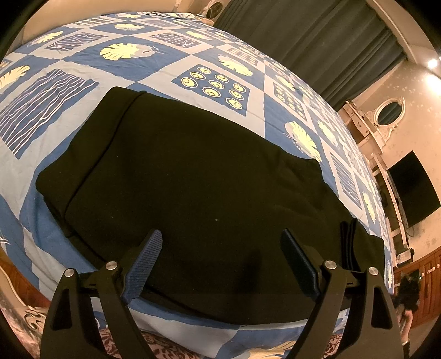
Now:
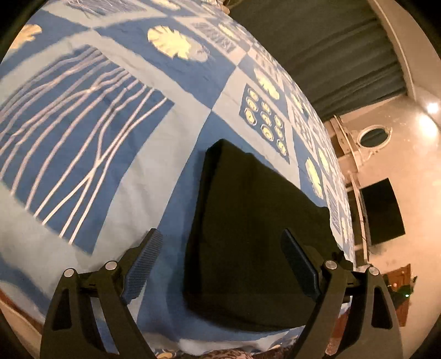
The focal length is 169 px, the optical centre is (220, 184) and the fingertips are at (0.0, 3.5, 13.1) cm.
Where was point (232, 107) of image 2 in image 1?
[165, 77]
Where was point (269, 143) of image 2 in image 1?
[211, 98]
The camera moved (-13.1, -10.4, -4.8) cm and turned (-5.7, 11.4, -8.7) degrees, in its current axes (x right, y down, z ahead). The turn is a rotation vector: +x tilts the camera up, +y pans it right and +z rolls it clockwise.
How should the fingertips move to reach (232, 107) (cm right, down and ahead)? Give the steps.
Same point in image 1: (165, 77)
Lens distortion: too large to triangulate
Depth by eye ≈ 25.1 cm
Right of the camera ≈ 1.9 cm
Down from the camera ≈ -12.5 cm
From the fingertips = (right, down, depth) - fingertips = (1.9, -12.5, 25.1) - (0.0, 3.5, 13.1) = (1.9, -16.0, 12.0) cm
Between the fingers? no
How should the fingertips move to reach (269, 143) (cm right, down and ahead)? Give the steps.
Same point in image 1: (211, 98)
Lens distortion: small
Corrected for the turn = (211, 98) rotated by (5.7, -11.4, 8.7) degrees = (191, 70)
Disparity in x = 191 - 269 = -78 px
Pixels from centre = 191 - 220 = -29 px
Depth = (focal length * move right - pixels from centre * move ahead) / disparity = (169 * (-13.1) - (-29) * (-4.8)) / (-78) = (-2213.9 - 139.2) / (-78) = -2353.1 / (-78) = 30.2 cm
Right of the camera ≈ 9.1 cm
Down from the camera ≈ -7.8 cm
From the fingertips = (right, down, depth) - fingertips = (9.1, -7.8, 30.2) - (0.0, 3.5, 13.1) = (9.1, -11.3, 17.1) cm
Between the fingers? no
